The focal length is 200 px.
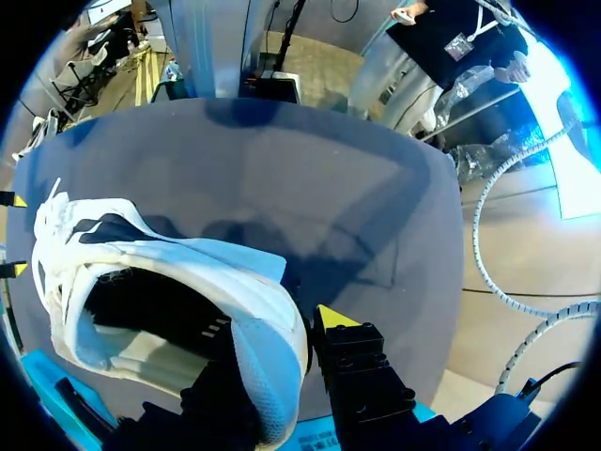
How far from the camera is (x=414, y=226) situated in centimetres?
37.5

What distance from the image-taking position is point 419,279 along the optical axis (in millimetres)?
368

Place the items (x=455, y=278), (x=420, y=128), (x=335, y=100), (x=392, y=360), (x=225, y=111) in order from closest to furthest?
(x=225, y=111) < (x=392, y=360) < (x=455, y=278) < (x=335, y=100) < (x=420, y=128)

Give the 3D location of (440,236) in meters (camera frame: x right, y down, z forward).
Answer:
(0.352, 0.015, 0.402)

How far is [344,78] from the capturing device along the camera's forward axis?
133.6 centimetres

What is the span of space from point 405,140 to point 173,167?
0.496 meters

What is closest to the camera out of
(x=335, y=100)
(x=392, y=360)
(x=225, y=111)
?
(x=225, y=111)

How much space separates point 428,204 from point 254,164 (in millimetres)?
395

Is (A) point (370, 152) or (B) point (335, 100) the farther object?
(B) point (335, 100)

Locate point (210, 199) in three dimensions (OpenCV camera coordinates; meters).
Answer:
(-0.133, -0.046, 0.277)

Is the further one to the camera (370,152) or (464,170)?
(464,170)

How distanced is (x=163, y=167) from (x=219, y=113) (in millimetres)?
136

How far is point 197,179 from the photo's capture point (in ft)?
0.895

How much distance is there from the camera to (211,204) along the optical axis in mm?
276

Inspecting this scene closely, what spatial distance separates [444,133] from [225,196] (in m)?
2.161

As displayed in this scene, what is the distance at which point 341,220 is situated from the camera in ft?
1.077

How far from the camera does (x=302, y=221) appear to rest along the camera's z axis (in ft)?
1.019

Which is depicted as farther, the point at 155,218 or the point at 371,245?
the point at 371,245

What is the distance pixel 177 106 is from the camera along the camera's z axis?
0.269 m

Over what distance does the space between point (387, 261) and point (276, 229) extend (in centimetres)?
21.5

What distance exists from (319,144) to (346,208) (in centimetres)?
12.5

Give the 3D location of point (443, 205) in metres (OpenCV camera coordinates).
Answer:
(0.379, -0.066, 0.417)

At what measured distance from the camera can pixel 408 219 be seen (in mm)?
373
